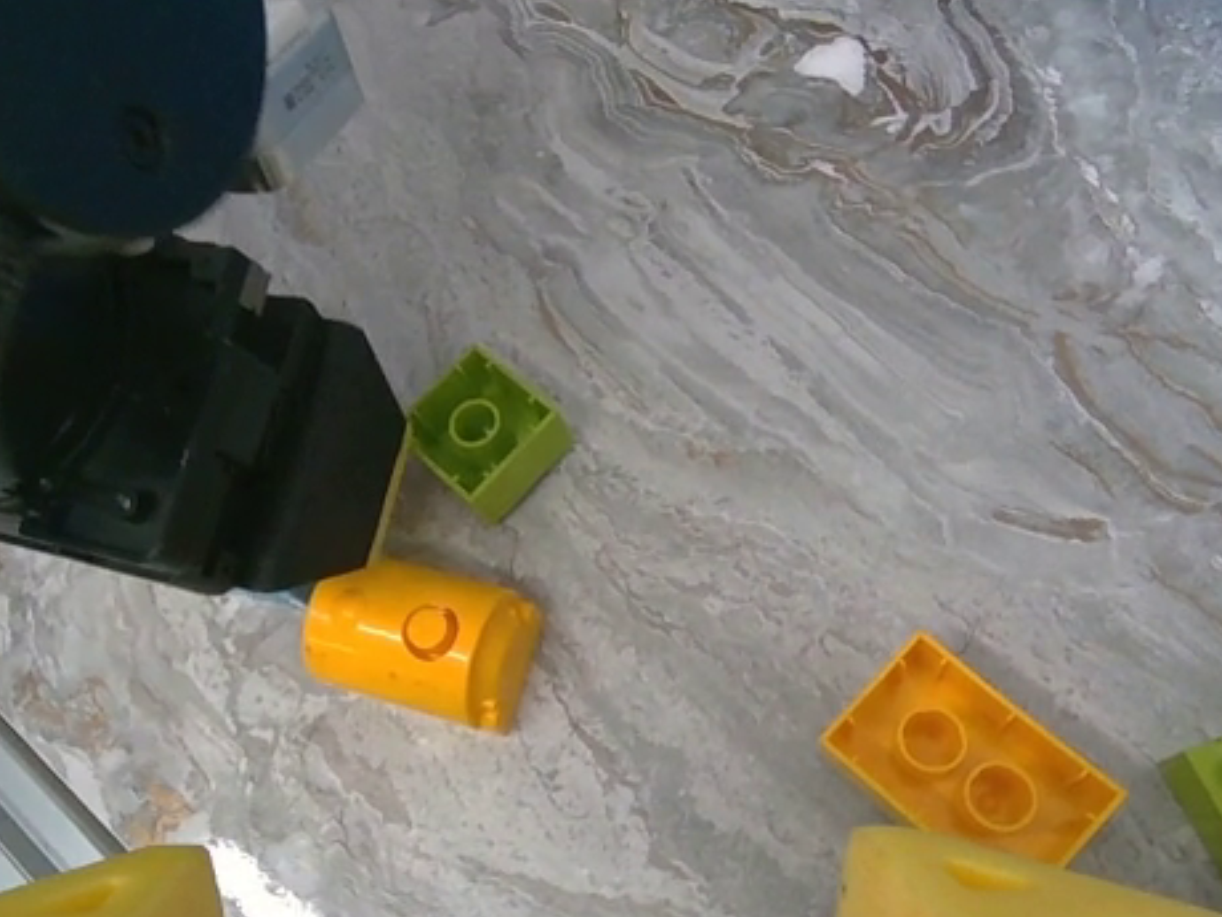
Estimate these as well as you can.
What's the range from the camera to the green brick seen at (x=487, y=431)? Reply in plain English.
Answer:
Its depth is about 270 millimetres.
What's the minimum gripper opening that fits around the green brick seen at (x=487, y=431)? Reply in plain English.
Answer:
It measures about 36 millimetres.
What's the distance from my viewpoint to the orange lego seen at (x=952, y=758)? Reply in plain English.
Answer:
Its depth is about 206 millimetres.
